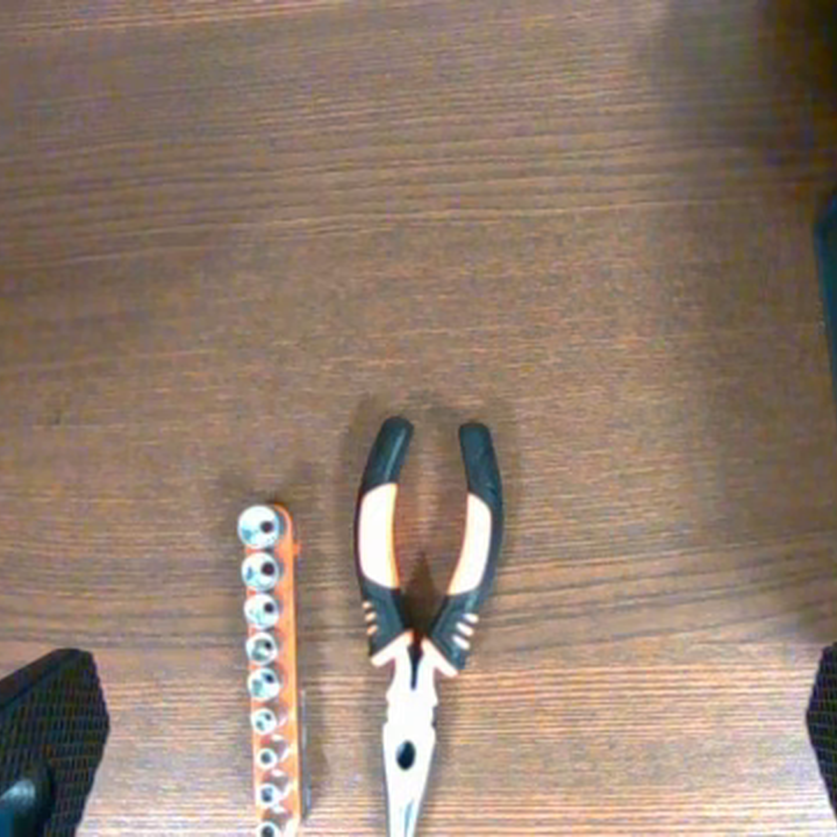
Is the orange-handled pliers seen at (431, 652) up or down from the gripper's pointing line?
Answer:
Down.
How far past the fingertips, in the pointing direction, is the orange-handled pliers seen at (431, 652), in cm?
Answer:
13.4 centimeters.
